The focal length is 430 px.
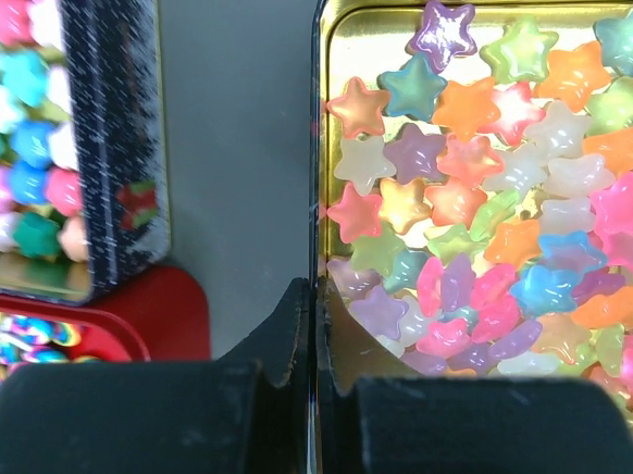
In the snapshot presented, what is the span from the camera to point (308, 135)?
18.5 cm

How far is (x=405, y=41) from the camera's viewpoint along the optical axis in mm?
151

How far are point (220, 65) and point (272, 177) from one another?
0.177 ft

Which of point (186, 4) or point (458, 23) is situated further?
point (186, 4)

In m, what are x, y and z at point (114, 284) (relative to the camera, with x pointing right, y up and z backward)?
(-0.085, -0.020, -0.177)

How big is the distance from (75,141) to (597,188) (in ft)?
0.628

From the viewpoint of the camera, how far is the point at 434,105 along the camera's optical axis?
0.510 ft

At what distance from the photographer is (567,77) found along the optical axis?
0.499 feet

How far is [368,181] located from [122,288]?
11.9 centimetres

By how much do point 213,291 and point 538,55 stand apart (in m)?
0.176

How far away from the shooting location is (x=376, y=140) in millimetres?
159

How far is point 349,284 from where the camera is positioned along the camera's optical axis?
0.167 m

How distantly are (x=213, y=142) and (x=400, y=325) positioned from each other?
0.382 ft

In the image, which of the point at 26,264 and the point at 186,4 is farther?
the point at 26,264

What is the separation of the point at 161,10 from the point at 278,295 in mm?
141

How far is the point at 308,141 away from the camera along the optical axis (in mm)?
186

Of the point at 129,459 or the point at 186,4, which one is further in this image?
the point at 186,4

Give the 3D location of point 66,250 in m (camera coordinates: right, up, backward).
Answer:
(-0.126, -0.007, -0.211)

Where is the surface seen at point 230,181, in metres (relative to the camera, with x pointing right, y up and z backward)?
(-0.041, 0.026, -0.200)

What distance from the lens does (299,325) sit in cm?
9.9

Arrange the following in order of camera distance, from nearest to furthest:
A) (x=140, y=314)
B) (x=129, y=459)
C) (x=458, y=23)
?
1. (x=129, y=459)
2. (x=458, y=23)
3. (x=140, y=314)

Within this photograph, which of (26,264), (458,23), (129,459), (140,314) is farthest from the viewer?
(26,264)

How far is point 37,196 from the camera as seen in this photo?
0.680ft
